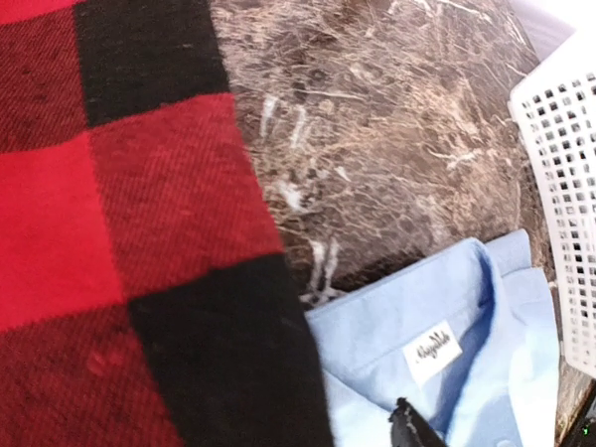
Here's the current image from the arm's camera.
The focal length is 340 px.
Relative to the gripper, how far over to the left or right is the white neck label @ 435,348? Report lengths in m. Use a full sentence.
The off-center distance of the white neck label @ 435,348 from the gripper centerline is 0.057 meters right.
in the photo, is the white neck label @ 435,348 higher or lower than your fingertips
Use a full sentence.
The white neck label @ 435,348 is higher in the photo.
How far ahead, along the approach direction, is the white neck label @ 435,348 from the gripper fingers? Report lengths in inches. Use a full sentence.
For the fingertips to be even with the white neck label @ 435,348, the arm must advance 2.1 inches.
